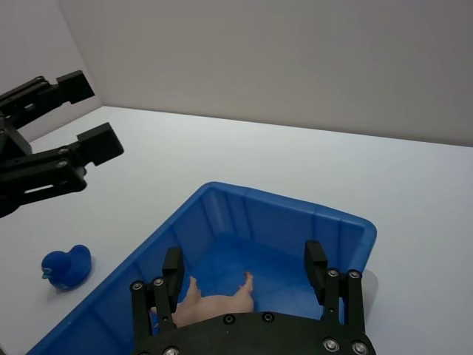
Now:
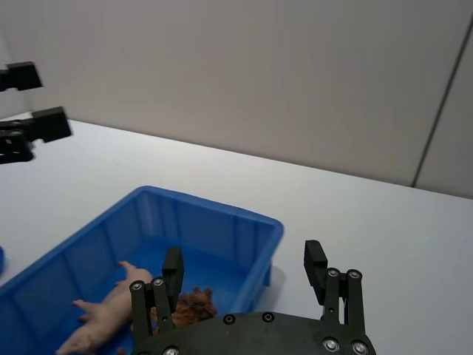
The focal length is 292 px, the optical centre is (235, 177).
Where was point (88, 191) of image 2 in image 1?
[159, 185]
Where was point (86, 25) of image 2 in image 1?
[140, 13]
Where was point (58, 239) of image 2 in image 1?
[135, 236]
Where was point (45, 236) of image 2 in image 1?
[124, 233]
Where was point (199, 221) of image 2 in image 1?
[271, 219]
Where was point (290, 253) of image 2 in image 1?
[382, 251]
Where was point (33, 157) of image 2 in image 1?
[86, 184]
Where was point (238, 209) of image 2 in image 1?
[316, 206]
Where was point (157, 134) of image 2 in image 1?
[221, 117]
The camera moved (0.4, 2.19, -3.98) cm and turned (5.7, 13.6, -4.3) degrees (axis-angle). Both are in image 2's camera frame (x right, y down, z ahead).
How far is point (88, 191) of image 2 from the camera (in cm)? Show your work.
Same point in image 1: (159, 185)
Lens distortion: small
With the camera's turn undone = (159, 185) rotated by (-5.7, -13.6, 4.3) degrees = (76, 207)
Disparity in y = 207 − 191 = 16 px
Pixels from centre = 207 − 177 = 30 px
Depth = (focal length × move down − pixels from centre × move ahead) ÷ disparity = (292 × 2.19 − 30 × (-3.98)) ÷ 16 = (639.48 − (-119.4)) ÷ 16 = 758.88 ÷ 16 = 47.4 cm
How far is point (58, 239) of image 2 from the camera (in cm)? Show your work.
Same point in image 1: (135, 236)
Lens distortion: small
With the camera's turn undone = (135, 236) rotated by (-5.7, -13.6, 4.3) degrees = (39, 265)
Disparity in y = 265 − 239 = 26 px
Pixels from centre = 265 − 177 = 88 px
Depth = (focal length × move down − pixels from centre × move ahead) ÷ disparity = (292 × 2.19 − 88 × (-3.98)) ÷ 26 = (639.48 − (-350.24)) ÷ 26 = 989.72 ÷ 26 = 38.1 cm
